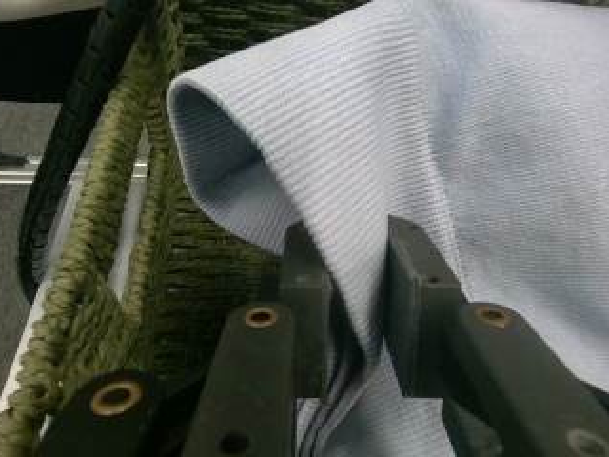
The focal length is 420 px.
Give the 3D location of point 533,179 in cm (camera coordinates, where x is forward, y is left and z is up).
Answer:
(12.1, -6.8, 1.4)

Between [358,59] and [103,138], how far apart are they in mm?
80

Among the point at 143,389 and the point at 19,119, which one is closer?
the point at 143,389

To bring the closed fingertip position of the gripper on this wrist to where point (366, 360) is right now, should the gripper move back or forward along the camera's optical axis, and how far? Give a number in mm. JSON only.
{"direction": "back", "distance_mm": 21}

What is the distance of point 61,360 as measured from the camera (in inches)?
3.66

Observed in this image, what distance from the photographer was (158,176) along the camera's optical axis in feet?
0.607

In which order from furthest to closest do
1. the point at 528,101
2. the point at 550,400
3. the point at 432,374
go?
the point at 528,101 > the point at 432,374 > the point at 550,400

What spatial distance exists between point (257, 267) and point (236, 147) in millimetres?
128

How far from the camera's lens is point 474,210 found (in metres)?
0.128

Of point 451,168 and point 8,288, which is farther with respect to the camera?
point 8,288

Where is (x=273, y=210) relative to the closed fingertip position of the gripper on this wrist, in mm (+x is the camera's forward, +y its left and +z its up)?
(9, 20, 12)

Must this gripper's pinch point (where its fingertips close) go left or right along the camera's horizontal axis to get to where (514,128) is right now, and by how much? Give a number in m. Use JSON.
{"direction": "right", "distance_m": 0.050}

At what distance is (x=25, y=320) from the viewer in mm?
863

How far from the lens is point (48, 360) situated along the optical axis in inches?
3.41

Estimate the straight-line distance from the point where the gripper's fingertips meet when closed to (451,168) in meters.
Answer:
0.042

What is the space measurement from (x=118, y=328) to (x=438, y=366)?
93mm

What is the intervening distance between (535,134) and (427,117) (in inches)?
1.30

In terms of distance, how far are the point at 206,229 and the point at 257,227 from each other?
0.415 ft

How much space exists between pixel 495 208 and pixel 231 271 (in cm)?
14.5

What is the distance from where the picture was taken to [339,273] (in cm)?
8.5

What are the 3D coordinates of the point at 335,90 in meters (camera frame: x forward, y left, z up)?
(0.088, -0.007, 0.029)

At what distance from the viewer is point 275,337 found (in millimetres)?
65

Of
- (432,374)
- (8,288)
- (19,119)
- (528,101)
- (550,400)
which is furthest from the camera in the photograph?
(19,119)

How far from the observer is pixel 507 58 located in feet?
0.391

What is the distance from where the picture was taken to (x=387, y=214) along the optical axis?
0.107m

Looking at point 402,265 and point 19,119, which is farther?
point 19,119

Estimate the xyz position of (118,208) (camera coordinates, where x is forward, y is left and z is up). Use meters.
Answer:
(0.123, 0.055, 0.006)
